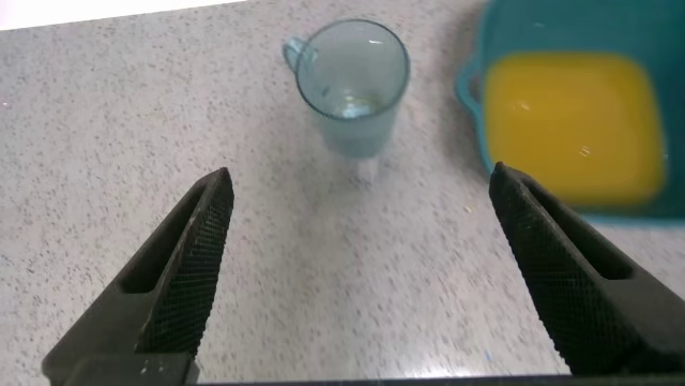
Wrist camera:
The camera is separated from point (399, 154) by 0.346 meters.
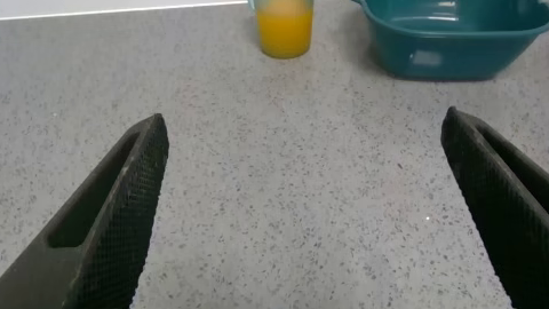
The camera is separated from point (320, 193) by 0.338 meters.
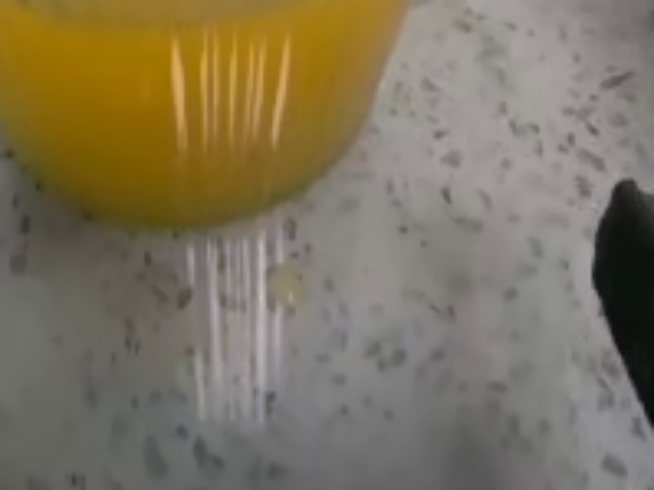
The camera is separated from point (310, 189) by 0.185 meters.
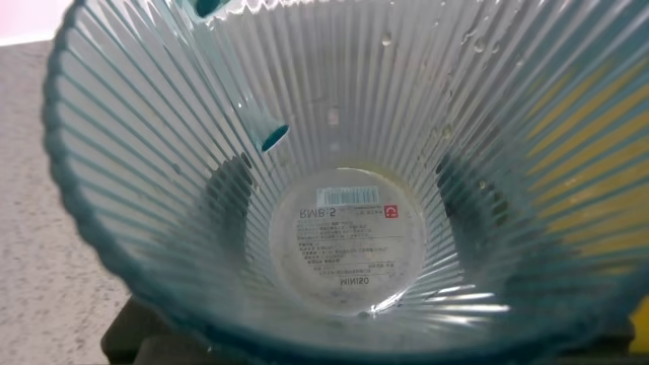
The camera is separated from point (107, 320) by 0.255 meters.
